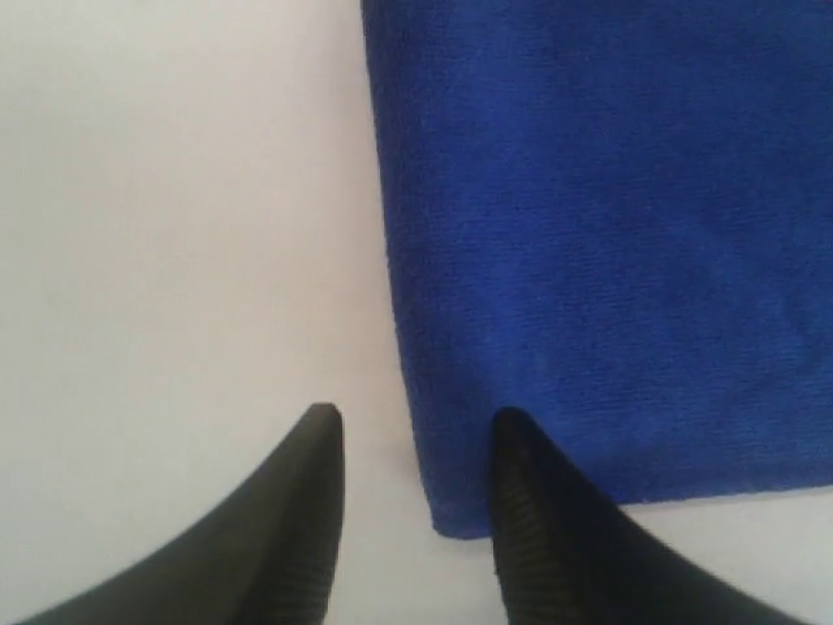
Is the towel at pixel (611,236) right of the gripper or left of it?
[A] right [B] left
A
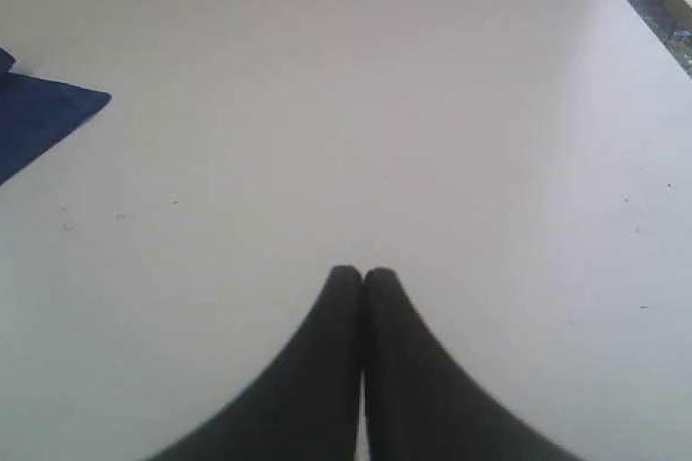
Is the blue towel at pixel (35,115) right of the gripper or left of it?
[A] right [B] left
B
